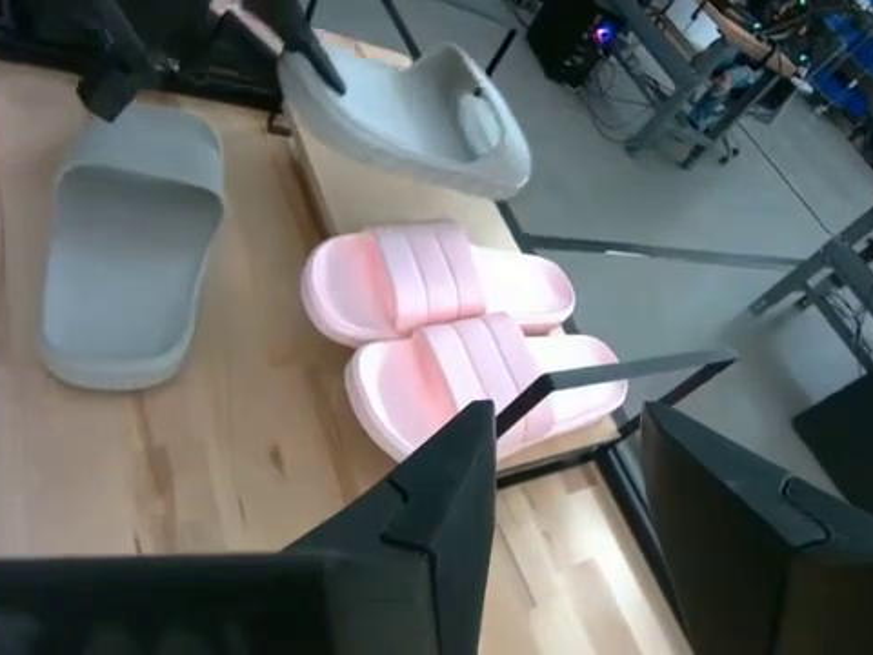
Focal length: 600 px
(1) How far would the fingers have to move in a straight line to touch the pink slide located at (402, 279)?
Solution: About 33 centimeters
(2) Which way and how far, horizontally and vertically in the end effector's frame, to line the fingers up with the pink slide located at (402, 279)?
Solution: 10 centimeters left, 6 centimeters down
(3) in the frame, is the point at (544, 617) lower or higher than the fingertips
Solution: Lower
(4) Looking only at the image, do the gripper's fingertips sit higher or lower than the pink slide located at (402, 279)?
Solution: Lower
